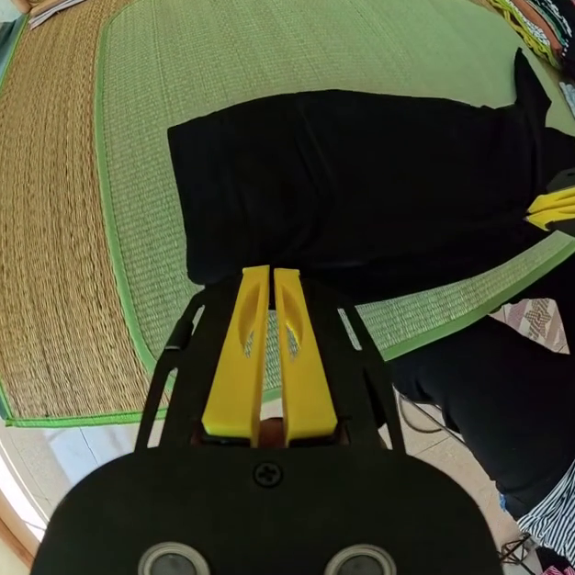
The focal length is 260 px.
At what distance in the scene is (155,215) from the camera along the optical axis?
0.269m

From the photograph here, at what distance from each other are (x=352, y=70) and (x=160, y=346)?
467 millimetres

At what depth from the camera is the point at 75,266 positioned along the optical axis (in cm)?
25.7

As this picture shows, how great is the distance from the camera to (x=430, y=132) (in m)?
0.291

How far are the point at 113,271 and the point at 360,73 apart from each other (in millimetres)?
448

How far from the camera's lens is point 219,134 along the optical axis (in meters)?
0.278

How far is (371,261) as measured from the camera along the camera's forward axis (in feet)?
0.875

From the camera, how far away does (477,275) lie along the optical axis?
0.976 feet

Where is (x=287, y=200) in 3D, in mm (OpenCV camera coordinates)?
(1, -95, 275)

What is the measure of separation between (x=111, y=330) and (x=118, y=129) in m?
0.266

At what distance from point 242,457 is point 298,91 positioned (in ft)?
1.292

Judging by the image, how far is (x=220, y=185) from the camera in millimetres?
273

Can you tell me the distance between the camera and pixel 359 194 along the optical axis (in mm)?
279

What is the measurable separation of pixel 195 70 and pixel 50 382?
1.590ft

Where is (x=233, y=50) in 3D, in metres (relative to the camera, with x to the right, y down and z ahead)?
(-0.074, -0.356, 0.284)

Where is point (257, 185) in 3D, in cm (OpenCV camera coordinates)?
(-3.2, -11.3, 27.3)

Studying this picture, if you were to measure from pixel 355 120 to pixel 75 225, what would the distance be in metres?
0.380

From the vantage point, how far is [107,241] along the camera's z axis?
10.31 inches
